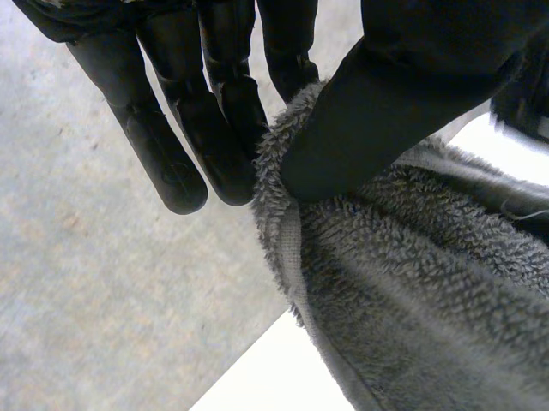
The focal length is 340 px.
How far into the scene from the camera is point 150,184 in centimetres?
63.9

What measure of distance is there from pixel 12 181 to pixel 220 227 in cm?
36.4

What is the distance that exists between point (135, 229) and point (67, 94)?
27.0 centimetres

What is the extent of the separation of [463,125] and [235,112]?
934 mm

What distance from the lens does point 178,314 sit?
64.7 centimetres

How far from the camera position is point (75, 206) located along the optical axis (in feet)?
1.957

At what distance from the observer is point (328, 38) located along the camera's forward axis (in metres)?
0.776

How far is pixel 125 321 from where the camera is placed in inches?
24.26

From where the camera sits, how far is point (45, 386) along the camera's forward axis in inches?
22.52

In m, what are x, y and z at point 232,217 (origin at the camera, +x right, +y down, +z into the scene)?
(-0.086, 0.019, 0.688)

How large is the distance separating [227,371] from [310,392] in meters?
0.243

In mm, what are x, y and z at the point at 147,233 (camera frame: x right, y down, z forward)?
(-240, 47, 634)

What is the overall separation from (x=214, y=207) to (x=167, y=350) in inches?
11.33

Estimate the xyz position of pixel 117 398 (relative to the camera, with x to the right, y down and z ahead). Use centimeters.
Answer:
(-28.8, 34.7, 60.7)

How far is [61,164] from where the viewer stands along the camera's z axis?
0.591m

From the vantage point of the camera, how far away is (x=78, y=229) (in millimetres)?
597

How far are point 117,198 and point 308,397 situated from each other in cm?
46.7

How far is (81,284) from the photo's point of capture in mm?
595
